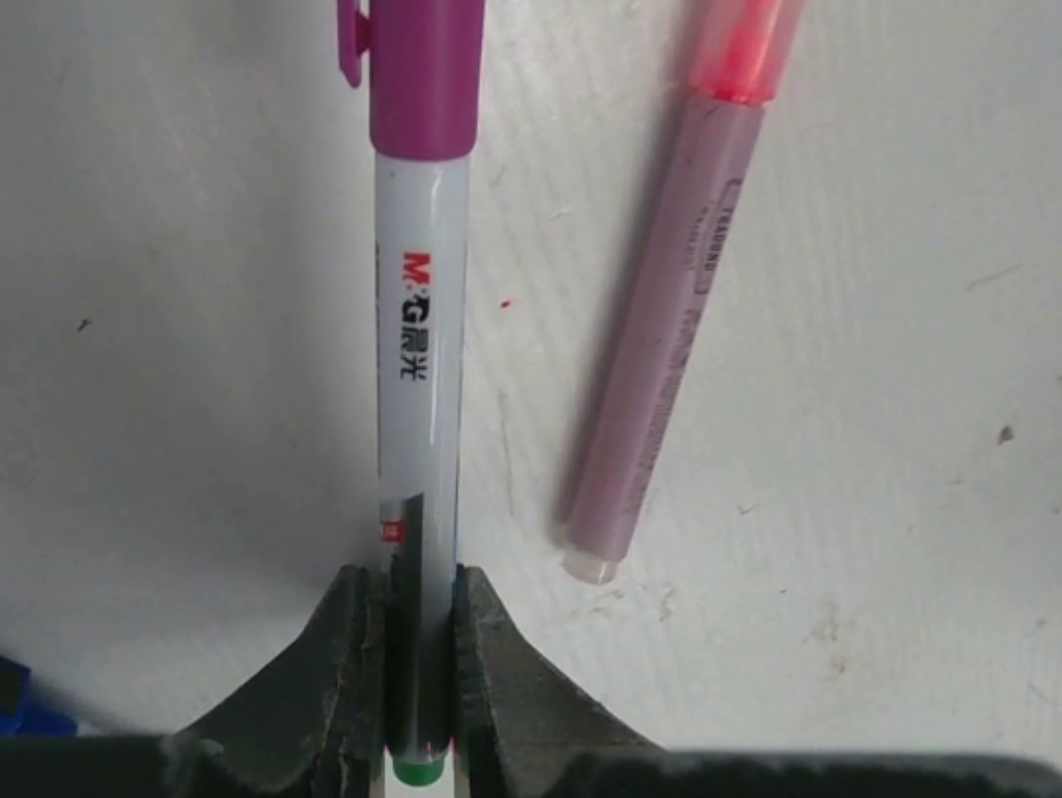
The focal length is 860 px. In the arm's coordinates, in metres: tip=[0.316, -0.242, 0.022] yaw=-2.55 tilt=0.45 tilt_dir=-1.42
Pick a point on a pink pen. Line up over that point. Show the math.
Pink pen: pixel (751, 18)
Spot straight below the gripper: (422, 554)
Error right in the picture ≈ 0.047 m
Error up in the picture ≈ 0.085 m
Picture right, in the arm's axes = (cos(yaw), sin(yaw)) = (cos(-2.55), sin(-2.55)) = (-0.830, -0.558)
Picture up, in the arm's axes = (-sin(yaw), cos(yaw)) = (0.558, -0.830)
Move = error right × picture right + error up × picture up = 0.047 × (-0.830, -0.558) + 0.085 × (0.558, -0.830) = (0.008, -0.097) m
Target = tip + move = (0.316, -0.242) + (0.008, -0.097) = (0.324, -0.339) m
Distance to move = √(0.008² + (-0.097)²) = 0.097 m
Lined up to begin with (within 0.02 m)? 0.097 ≥ 0.02, so no
